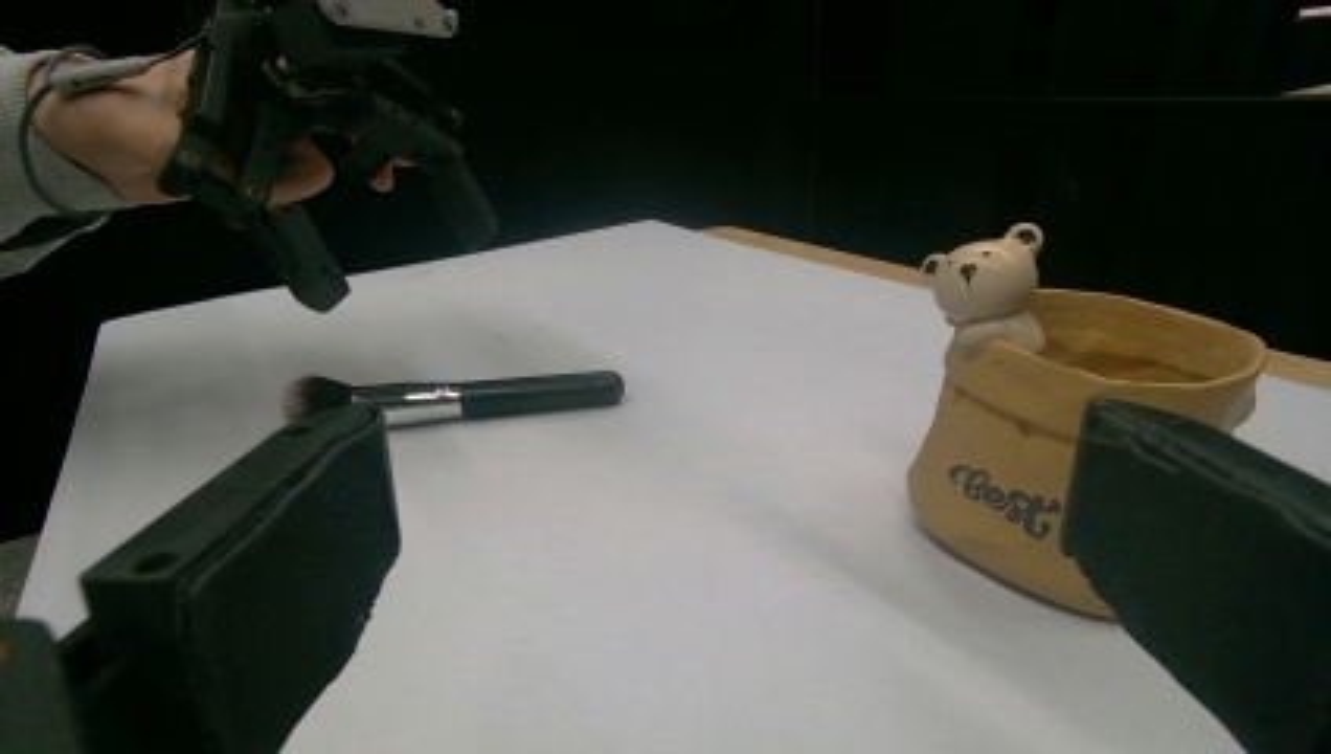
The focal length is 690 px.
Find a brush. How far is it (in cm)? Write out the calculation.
Location: (481, 400)
Endpoints: (283, 398), (619, 394)
Size in the image = sqrt((619 - 283)**2 + (398 - 394)**2) = 336 px
Physical size ~ 15.8 cm
Distance from the camera = focal length * physical size / size in the image = 690 * 15.8 / 336 = 32.4 cm
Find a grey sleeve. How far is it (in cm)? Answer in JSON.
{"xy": [67, 180], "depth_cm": 28.8}
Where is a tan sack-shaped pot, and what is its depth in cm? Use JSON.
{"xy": [1128, 350], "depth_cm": 21.8}
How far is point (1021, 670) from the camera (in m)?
0.182
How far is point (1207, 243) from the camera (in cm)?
159.9
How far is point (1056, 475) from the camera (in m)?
0.185
